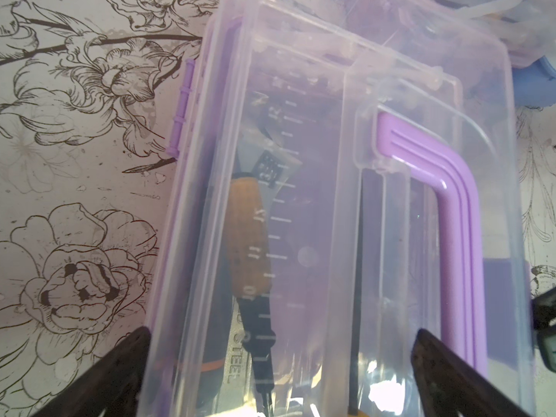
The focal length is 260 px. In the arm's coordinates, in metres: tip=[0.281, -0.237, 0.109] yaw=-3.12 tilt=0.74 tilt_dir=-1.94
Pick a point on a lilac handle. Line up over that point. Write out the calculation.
Lilac handle: at (452, 218)
Where the gripper would land: (238, 298)
Gap right in the image: about 0.059 m
Gap up in the image: about 0.043 m
Image right, in the arm's axes = (cos(yaw), sin(yaw)) = (cos(-3.12), sin(-3.12)) = (-1.000, -0.022)
Image up, in the arm's axes = (-sin(yaw), cos(yaw)) = (0.022, -1.000)
Move = gap right * image right + gap up * image up = 0.059 * (-1.000, -0.022) + 0.043 * (0.022, -1.000) = (-0.058, -0.044) m
Goal = tip + move = (0.281, -0.237) + (-0.058, -0.044) = (0.223, -0.281) m
Length of the move = sqrt((-0.058)^2 + (-0.044)^2) = 0.073 m
Lined up already (within 0.02 m)? 0.073 >= 0.02, so no
